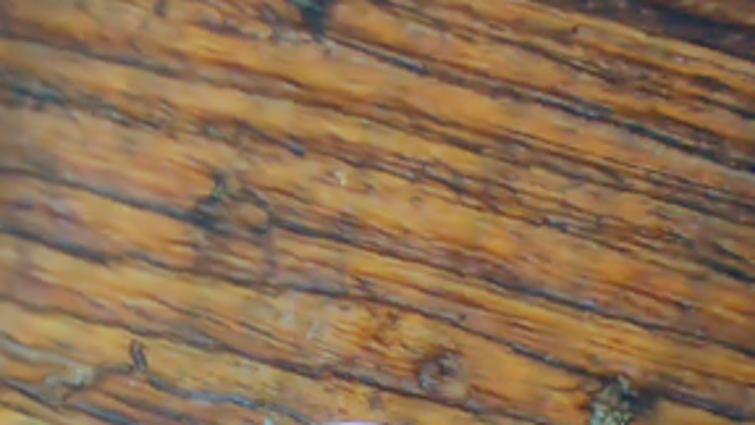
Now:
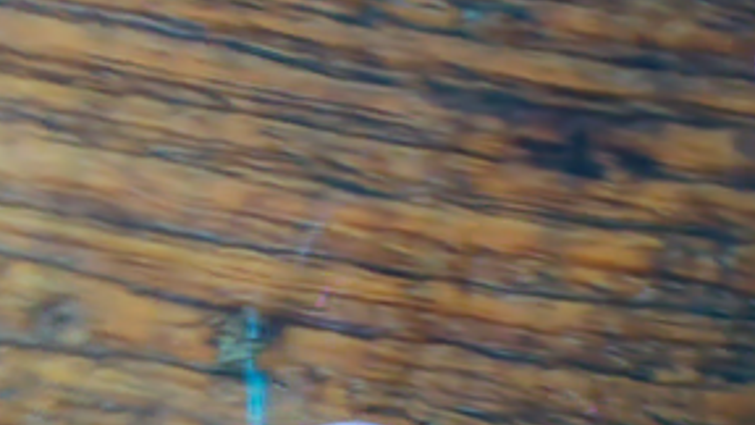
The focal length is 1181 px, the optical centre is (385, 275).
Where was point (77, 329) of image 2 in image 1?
[458, 383]
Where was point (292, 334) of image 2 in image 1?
[662, 408]
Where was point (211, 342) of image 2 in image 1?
[584, 408]
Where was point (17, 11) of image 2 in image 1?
[437, 79]
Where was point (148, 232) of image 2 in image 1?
[534, 297]
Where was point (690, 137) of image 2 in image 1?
out of view
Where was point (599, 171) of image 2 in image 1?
out of view
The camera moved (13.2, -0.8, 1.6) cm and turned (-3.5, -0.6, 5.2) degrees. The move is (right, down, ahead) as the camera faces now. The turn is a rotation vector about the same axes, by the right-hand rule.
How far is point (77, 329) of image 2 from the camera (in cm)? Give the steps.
Match in image 1: (458, 383)
Lens distortion: small
Corrected for the turn = (458, 383) rotated by (3.5, 0.6, -5.2) degrees = (476, 303)
Shift in x = 476 - 77 = 399 px
Pixels from centre = 476 - 385 = 91 px
Depth = (focal length · move right - pixels from centre · move ahead) / shift = (1181 · 13.2 - 91 · 1.6) / 399 = (15589.2 - 145.6) / 399 = 15443.6 / 399 = 38.7 cm
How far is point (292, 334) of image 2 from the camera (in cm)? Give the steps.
Match in image 1: (662, 408)
Lens distortion: small
Corrected for the turn = (662, 408) rotated by (3.5, 0.6, -5.2) degrees = (681, 310)
Shift in x = 681 - 292 = 389 px
Pixels from centre = 681 - 385 = 296 px
Depth = (focal length · move right - pixels from centre · move ahead) / shift = (1181 · 13.2 - 296 · 1.6) / 389 = (15589.2 - 473.6) / 389 = 15115.6 / 389 = 38.9 cm
